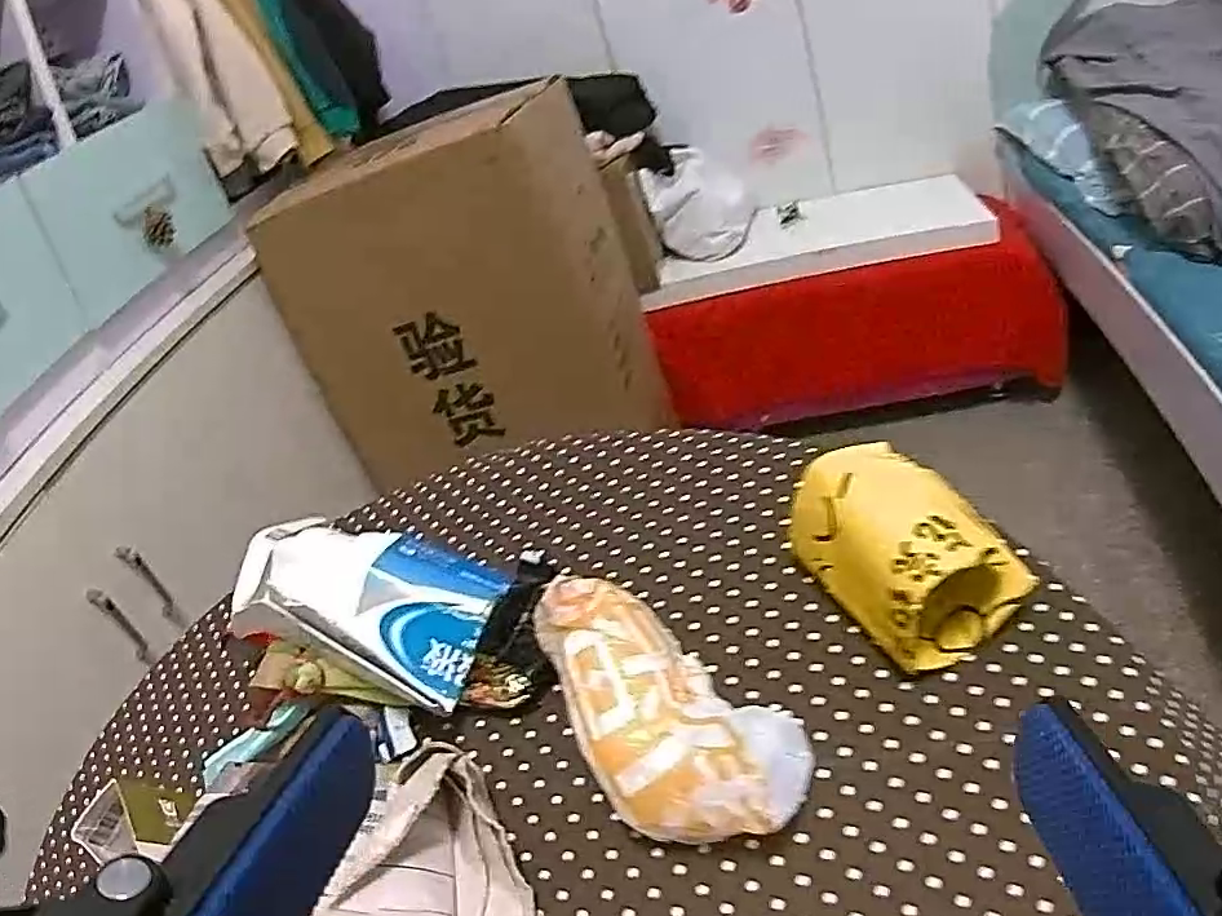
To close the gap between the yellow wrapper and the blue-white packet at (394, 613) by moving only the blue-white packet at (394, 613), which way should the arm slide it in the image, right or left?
Right.

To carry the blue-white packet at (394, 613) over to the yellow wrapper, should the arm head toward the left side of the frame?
No.

